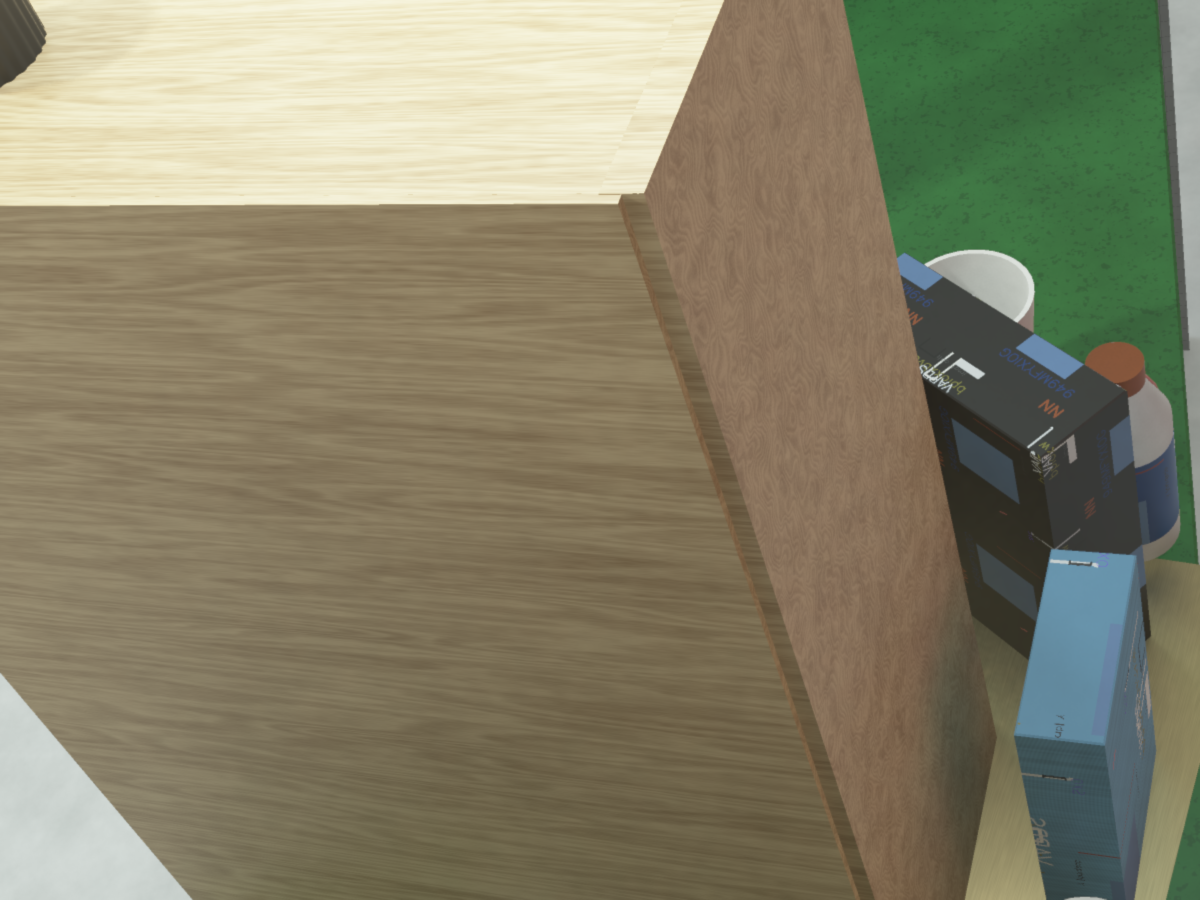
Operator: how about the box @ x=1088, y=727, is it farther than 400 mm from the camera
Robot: yes
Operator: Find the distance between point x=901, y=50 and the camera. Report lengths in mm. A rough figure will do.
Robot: 1435 mm
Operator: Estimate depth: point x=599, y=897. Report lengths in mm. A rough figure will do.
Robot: 849 mm
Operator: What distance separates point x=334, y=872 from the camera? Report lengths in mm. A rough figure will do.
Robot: 918 mm
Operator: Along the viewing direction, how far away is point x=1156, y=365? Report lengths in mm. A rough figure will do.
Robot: 1155 mm
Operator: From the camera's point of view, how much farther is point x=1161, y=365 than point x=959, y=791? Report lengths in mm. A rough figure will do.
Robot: 228 mm
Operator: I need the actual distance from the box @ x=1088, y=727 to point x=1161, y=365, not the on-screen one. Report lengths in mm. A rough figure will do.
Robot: 409 mm
